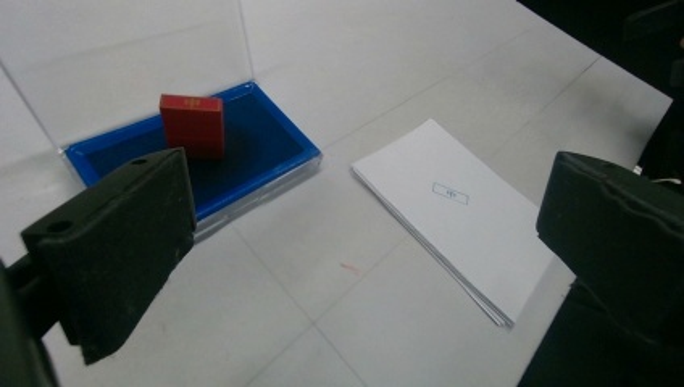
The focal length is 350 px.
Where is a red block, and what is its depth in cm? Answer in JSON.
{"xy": [192, 123], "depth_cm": 20.0}
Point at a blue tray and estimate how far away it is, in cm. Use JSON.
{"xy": [278, 149], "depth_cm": 24.3}
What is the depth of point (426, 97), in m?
0.340
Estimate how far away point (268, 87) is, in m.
0.294
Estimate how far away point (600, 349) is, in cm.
23.4
